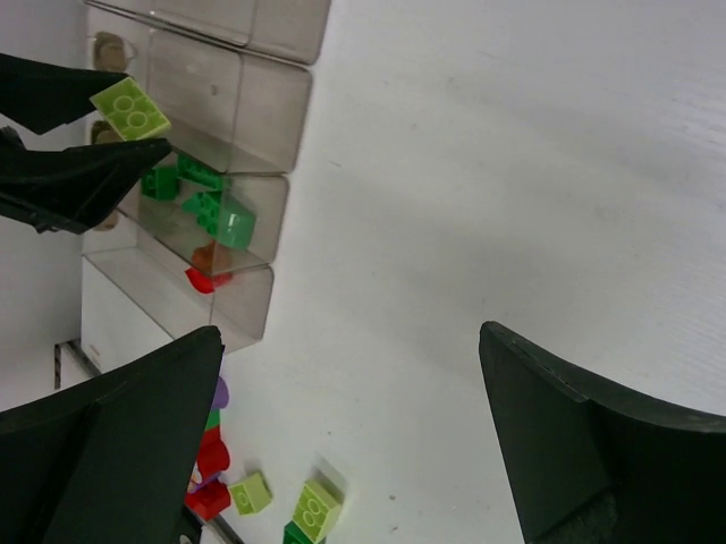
Query: What side-to-side motion aligns the claw with the small green brick located at [251, 493]? (Unit: inches) Return JSON. Positive means left.
Result: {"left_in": 4.0}
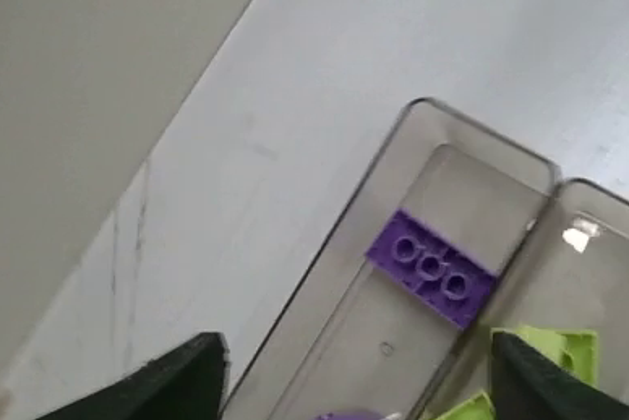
Query: What side-to-side motion aligns the claw with the purple brick located at [410, 252]? (Unit: inches) Return JSON. Count left as positive.
Result: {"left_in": -0.9}
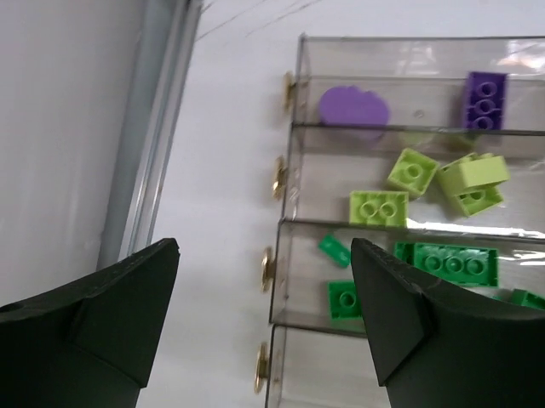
Query: What side-to-side motion aligns the claw with the bright green brick located at [383, 208]? (Unit: inches) Return JSON. Count left as positive.
Result: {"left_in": -3.9}
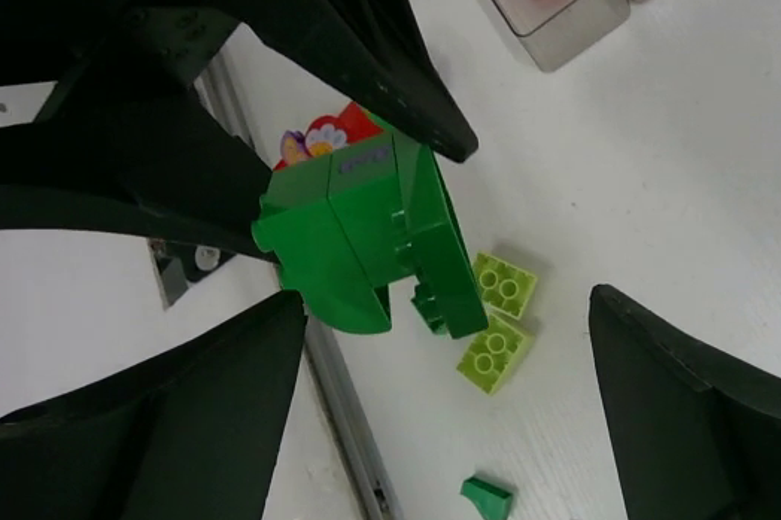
Query: What side-to-side motion aligns the claw with the small green brick located at [508, 286]? (Unit: inches) Return JSON. Count left as positive.
Result: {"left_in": -1.4}
